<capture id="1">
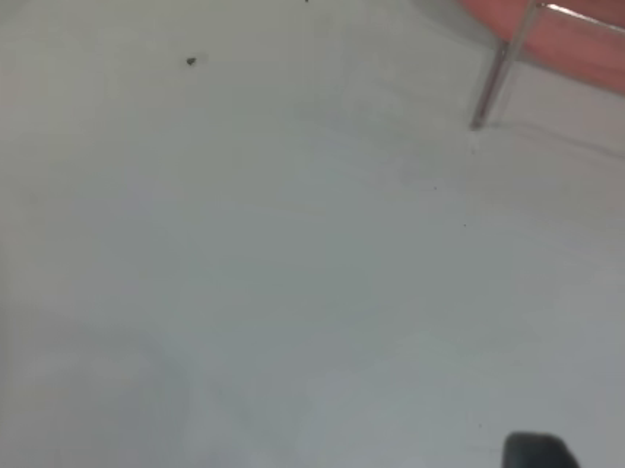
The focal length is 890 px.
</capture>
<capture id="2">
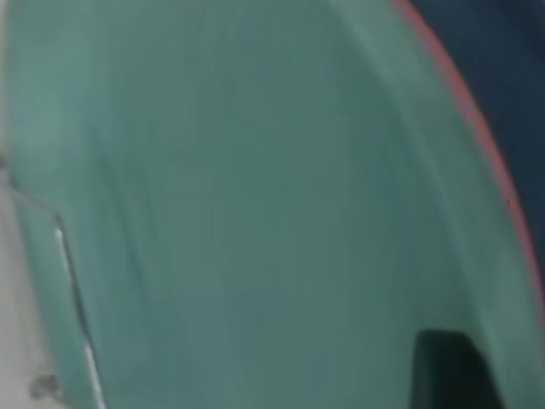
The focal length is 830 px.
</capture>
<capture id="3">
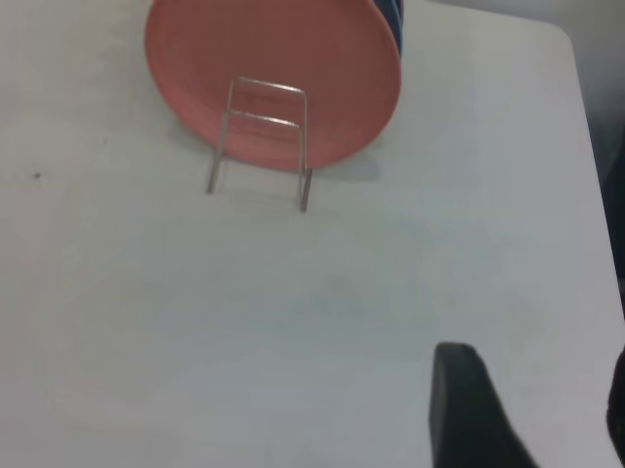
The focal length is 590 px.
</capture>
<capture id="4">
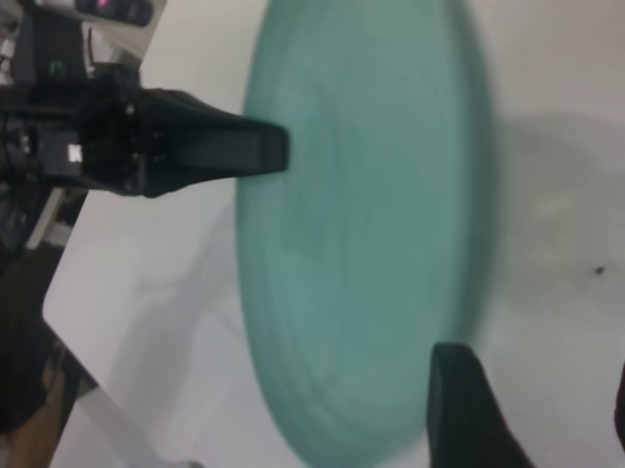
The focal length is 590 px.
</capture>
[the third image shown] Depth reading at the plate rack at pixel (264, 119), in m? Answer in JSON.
{"result_m": 0.529}

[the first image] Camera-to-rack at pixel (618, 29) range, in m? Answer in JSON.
{"result_m": 0.410}

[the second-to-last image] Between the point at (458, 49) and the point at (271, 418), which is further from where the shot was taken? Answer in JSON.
{"result": "point at (458, 49)"}

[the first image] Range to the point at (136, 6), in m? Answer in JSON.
{"result_m": 0.465}

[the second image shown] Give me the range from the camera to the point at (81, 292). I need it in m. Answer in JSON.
{"result_m": 0.302}

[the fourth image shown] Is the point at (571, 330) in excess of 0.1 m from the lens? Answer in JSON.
{"result": true}

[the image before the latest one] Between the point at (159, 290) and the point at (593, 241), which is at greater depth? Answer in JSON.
{"result": "point at (593, 241)"}

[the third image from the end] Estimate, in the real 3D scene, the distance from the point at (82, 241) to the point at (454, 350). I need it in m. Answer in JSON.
{"result_m": 0.202}

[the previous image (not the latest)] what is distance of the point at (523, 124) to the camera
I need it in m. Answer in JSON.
{"result_m": 0.611}

